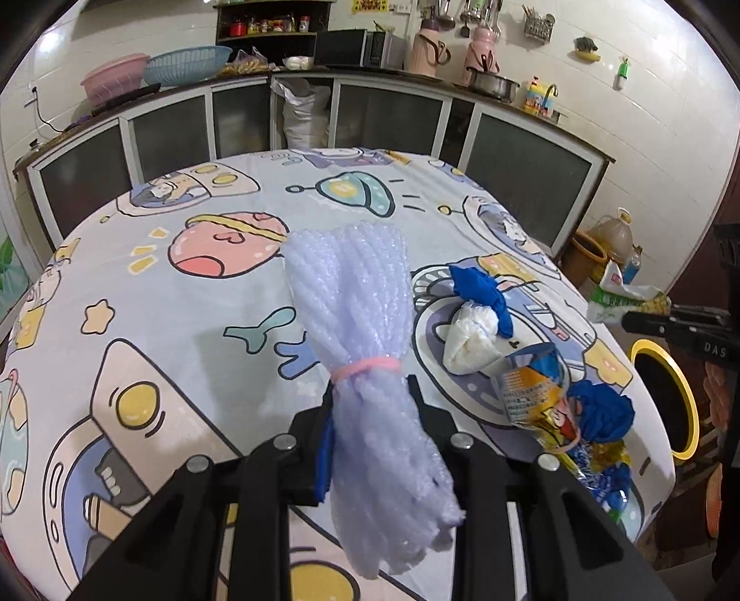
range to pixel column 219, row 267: 28.7 cm
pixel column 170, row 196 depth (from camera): 39.1 cm
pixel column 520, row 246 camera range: 41.6 cm
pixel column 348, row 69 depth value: 119.4 cm
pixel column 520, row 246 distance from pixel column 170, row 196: 59.2 cm
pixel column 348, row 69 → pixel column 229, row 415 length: 167.8 cm
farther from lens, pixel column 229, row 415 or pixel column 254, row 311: pixel column 254, row 311
